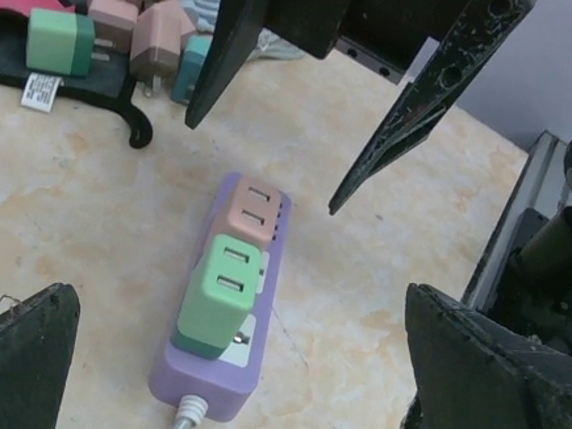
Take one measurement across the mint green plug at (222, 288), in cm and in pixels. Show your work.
True size: about 5.7 cm
Edges: (200, 355), (238, 240)
Size in the image = sqrt((238 - 200)^2 + (355 - 240)^2) = 121 px
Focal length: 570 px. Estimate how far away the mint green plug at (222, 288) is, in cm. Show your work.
Depth = focal length * true size / size in the image = 570 * 5.7 / 121 = 26.9 cm
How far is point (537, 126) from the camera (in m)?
0.704
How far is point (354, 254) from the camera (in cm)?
41.6
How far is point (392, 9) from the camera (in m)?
0.262
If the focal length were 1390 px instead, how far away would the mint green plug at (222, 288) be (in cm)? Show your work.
Depth = focal length * true size / size in the image = 1390 * 5.7 / 121 = 65.5 cm
